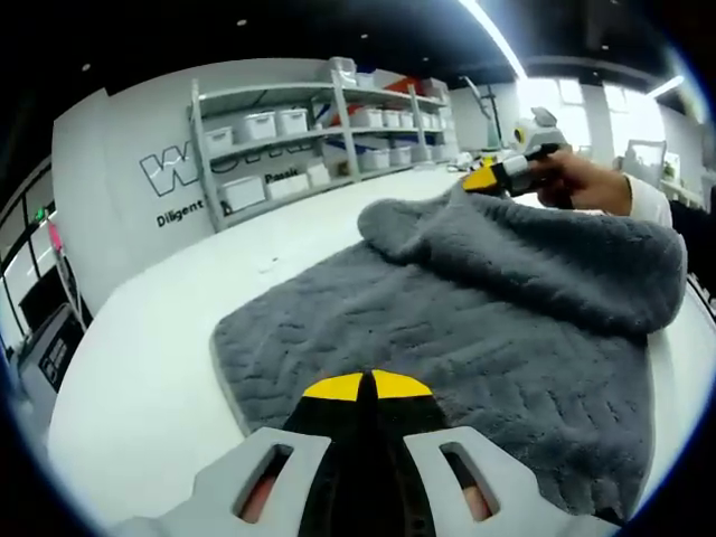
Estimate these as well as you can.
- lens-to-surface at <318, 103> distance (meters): 2.57
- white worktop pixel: <168, 358>
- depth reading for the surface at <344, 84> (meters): 2.16
